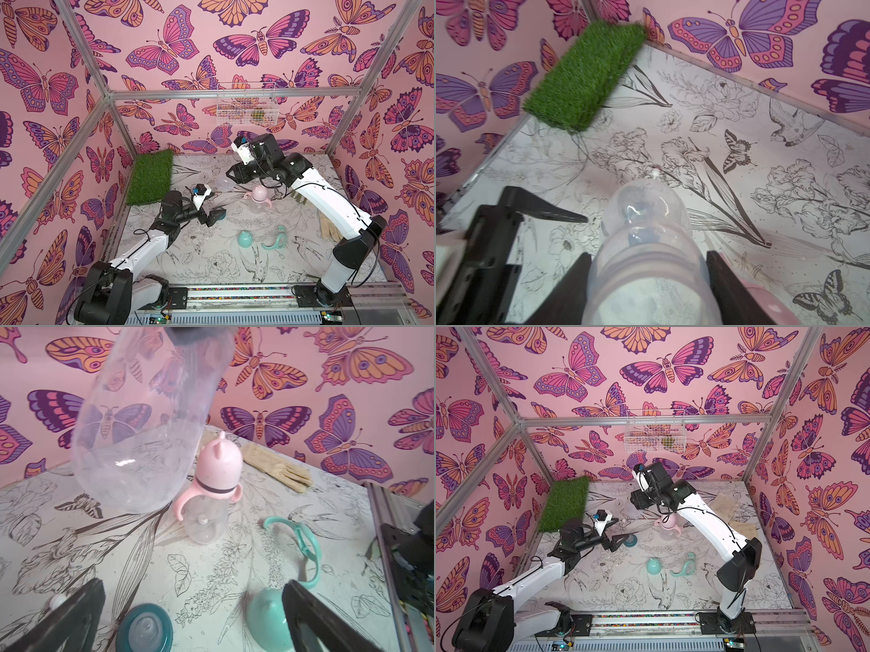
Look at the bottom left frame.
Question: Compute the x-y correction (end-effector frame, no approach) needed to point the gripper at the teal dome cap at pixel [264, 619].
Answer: 3.5 inches to the right and 6.2 inches down in the gripper frame.

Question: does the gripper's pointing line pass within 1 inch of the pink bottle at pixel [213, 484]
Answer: No.

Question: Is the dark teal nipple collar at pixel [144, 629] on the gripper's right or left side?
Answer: Left, as far as I can tell.

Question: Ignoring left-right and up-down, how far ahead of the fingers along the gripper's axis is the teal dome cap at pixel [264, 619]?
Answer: Looks like 2.9 inches.

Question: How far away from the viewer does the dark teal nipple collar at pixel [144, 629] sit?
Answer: Looks like 8.5 inches.

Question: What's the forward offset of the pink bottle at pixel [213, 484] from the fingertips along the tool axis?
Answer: Approximately 6.6 inches.

